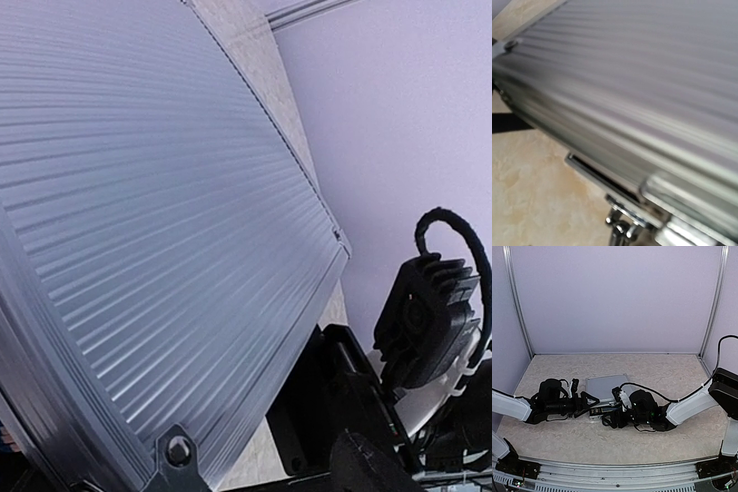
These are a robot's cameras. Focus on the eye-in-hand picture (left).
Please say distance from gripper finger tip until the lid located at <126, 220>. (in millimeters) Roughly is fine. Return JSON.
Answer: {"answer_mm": 66}
